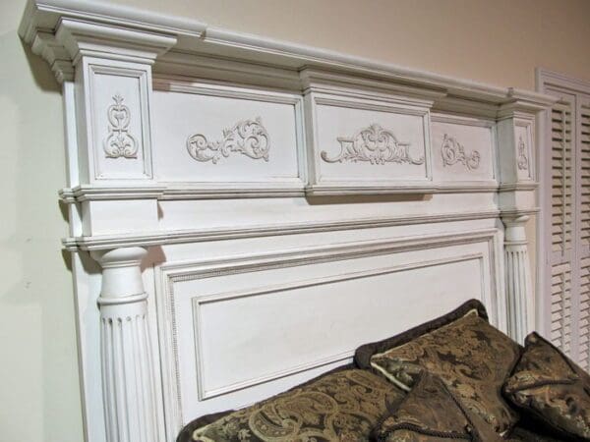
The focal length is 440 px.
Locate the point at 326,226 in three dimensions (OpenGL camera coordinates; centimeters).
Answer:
(10, -2, -142)

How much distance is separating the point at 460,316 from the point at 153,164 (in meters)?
1.36

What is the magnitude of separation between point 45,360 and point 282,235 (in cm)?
69

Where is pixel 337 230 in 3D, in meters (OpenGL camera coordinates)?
(0.14, -0.03, -1.47)

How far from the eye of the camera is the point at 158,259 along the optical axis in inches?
44.2

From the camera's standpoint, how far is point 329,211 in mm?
1458

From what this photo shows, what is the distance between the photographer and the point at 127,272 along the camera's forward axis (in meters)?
1.00

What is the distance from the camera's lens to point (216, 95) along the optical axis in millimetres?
1230

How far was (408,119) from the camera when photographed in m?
1.63

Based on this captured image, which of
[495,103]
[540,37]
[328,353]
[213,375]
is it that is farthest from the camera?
[540,37]

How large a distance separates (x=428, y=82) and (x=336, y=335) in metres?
0.95

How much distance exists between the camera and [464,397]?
1300mm

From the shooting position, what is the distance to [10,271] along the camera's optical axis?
0.98 m

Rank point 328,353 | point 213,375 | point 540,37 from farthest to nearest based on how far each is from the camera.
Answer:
point 540,37 > point 328,353 > point 213,375

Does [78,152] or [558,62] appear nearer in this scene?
[78,152]

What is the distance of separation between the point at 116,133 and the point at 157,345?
529 mm

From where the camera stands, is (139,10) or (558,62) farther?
(558,62)

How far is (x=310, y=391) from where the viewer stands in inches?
45.7

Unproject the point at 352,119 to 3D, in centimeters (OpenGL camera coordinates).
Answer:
(19, 34, -148)

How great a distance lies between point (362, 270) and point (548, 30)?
6.18 feet

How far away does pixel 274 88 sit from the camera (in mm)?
1340

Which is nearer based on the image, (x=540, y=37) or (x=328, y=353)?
(x=328, y=353)

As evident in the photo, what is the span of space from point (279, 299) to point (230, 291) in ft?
0.56
